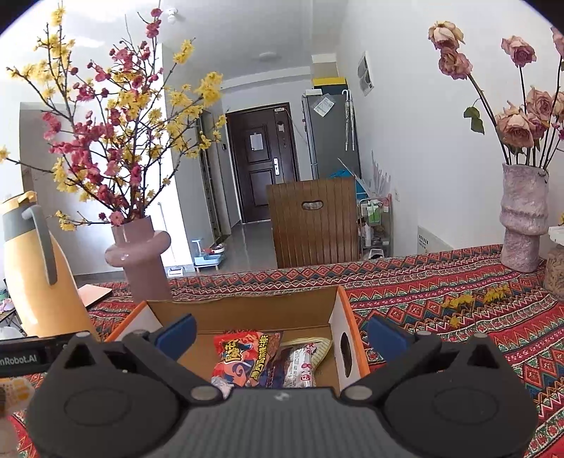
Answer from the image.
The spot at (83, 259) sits 2.97 meters from the camera.
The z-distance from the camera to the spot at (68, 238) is 2.88 meters.
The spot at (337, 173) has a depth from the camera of 2.83 meters.
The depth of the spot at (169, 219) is 2.68 meters.
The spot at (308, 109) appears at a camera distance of 2.62 meters.
